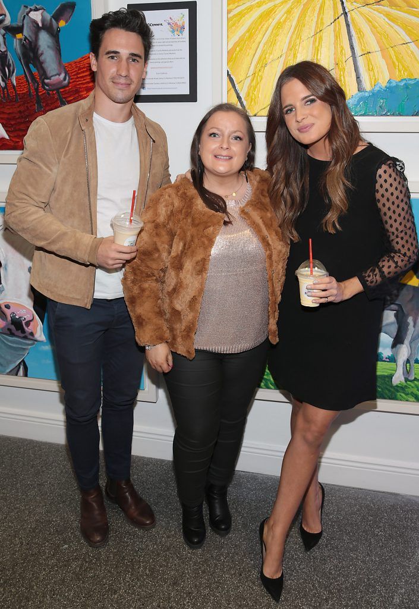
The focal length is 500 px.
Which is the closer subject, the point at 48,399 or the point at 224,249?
the point at 224,249

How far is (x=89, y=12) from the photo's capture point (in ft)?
7.30

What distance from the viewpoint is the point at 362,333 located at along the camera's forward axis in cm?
178

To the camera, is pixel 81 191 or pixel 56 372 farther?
pixel 56 372

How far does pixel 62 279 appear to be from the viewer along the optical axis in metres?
1.92

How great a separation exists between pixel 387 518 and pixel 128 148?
6.72 ft

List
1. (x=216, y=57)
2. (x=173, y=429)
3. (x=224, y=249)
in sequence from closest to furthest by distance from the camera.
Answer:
(x=224, y=249), (x=216, y=57), (x=173, y=429)

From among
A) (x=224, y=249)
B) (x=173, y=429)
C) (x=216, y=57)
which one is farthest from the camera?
(x=173, y=429)

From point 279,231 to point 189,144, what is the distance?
78 centimetres

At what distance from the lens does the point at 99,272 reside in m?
1.96

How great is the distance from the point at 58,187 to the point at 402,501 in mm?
2184

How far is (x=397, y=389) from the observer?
239 cm

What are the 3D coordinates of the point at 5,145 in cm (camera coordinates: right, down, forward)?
(-102, -80, 251)

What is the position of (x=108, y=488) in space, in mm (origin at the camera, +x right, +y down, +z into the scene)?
(-490, 892, 2432)

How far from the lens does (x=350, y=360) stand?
179cm

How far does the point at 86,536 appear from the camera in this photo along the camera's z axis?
2178 millimetres

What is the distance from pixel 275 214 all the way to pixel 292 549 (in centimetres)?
143

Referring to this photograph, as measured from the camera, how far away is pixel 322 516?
2.38 meters

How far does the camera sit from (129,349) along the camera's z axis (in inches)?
84.1

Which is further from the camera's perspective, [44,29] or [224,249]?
[44,29]

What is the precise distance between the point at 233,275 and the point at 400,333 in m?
0.99

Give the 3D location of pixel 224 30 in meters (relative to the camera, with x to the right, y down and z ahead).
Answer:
(0.07, -1.18, 2.16)

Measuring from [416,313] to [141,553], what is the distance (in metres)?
1.61
